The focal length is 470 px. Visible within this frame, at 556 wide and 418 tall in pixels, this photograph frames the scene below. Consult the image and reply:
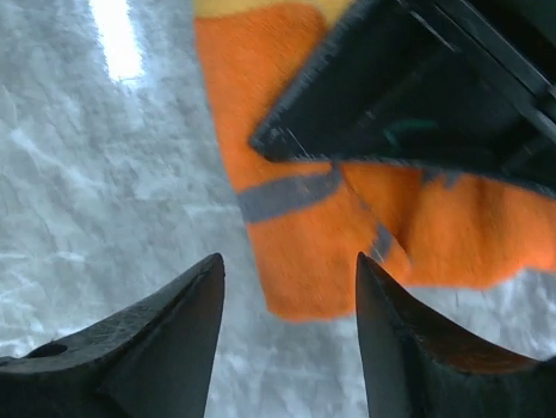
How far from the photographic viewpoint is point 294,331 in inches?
8.65

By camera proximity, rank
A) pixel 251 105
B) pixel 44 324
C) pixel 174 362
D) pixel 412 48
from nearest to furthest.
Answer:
1. pixel 174 362
2. pixel 412 48
3. pixel 251 105
4. pixel 44 324

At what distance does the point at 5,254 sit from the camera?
0.205 meters

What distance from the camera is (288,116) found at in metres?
0.154

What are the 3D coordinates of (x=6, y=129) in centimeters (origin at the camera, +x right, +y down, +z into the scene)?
(-10.8, -3.2, 19.2)

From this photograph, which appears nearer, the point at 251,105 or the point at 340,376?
the point at 251,105

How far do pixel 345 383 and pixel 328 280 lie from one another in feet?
0.261

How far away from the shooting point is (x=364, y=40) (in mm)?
125

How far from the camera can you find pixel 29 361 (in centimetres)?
7.3

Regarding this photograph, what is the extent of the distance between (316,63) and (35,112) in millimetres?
120

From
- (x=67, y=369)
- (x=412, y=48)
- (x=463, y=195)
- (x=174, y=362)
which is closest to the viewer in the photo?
(x=67, y=369)

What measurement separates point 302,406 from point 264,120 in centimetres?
14.7

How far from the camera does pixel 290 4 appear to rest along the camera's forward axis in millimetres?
157

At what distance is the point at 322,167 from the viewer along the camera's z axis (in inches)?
6.81

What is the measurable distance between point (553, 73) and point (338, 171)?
0.279 feet

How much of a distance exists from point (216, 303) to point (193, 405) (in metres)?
0.032

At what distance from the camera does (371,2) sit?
115 mm

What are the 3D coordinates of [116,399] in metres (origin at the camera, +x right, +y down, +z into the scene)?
(-0.023, 0.028, 0.069)

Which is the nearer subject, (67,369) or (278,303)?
(67,369)

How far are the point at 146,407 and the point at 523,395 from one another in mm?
63

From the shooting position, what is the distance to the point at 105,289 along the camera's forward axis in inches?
8.30

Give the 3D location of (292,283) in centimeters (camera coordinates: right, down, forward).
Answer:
(0.6, 2.8, 17.9)

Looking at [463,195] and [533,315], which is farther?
[533,315]
